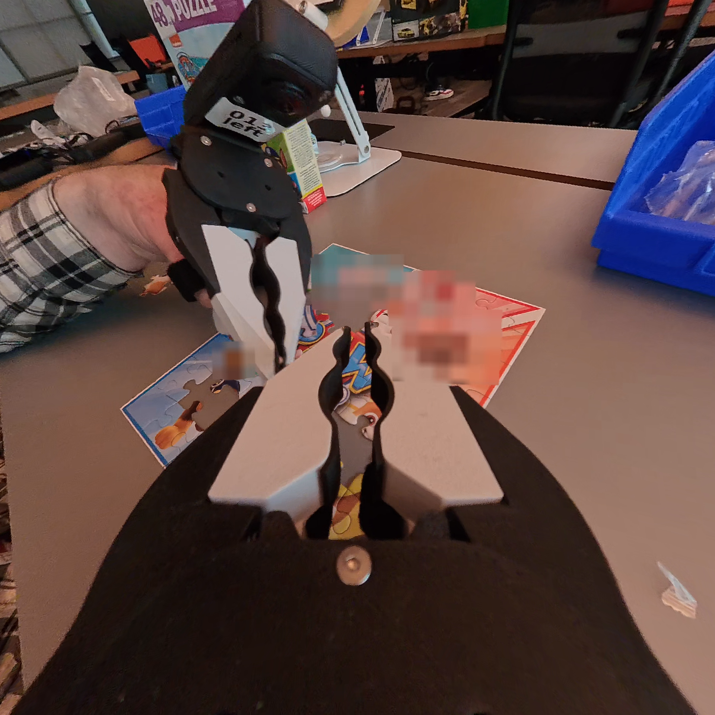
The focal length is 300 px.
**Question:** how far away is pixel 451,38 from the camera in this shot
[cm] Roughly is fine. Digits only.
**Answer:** 138

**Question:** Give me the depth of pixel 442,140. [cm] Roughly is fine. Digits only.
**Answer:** 50

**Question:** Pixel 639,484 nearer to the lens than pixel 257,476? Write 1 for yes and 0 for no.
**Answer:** 0

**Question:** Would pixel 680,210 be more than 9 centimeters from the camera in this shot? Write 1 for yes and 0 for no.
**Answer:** 1

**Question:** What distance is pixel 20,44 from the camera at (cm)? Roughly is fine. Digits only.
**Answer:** 432

